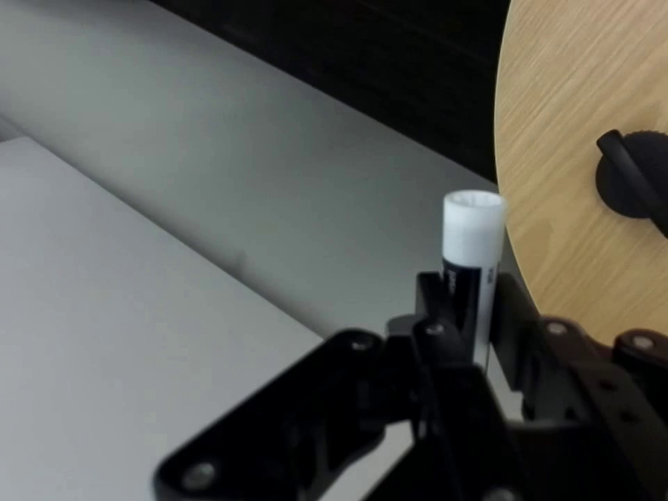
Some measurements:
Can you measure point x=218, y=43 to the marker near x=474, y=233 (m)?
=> approximately 1.32 m
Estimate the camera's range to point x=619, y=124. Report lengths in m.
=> approximately 0.40 m
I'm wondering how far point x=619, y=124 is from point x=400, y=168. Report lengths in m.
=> approximately 0.58 m
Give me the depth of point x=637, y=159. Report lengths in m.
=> approximately 0.37 m
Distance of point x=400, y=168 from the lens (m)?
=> approximately 0.97 m
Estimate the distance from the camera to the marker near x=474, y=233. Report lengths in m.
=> approximately 0.14 m
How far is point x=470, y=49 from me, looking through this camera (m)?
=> approximately 1.13 m
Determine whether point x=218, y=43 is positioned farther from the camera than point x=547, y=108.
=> yes
